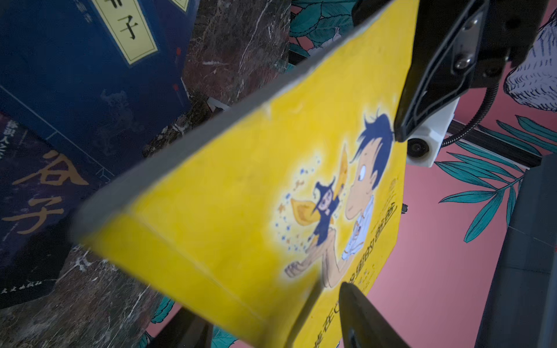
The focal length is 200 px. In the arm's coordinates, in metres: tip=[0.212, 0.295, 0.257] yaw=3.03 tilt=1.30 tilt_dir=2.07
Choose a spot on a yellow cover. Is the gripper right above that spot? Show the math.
Yellow cover: pixel (316, 216)
Spot straight below the gripper: (273, 292)
Error right in the image ≈ 0.037 m
Error up in the image ≈ 0.025 m
Image right, in the arm's axes = (cos(yaw), sin(yaw)) = (cos(3.03), sin(3.03)) = (-0.994, 0.111)
Image up, in the arm's axes = (-sin(yaw), cos(yaw)) = (-0.111, -0.994)
Move = error right × image right + error up × image up = 0.037 × (-0.994, 0.111) + 0.025 × (-0.111, -0.994) = (-0.040, -0.021) m
New position = tip + move = (0.212, 0.295) + (-0.040, -0.021) = (0.172, 0.274) m
Distance to move = √((-0.040)² + (-0.021)²) = 0.045 m
Lined up (within 0.02 m)? 0.045 ≥ 0.02, so no
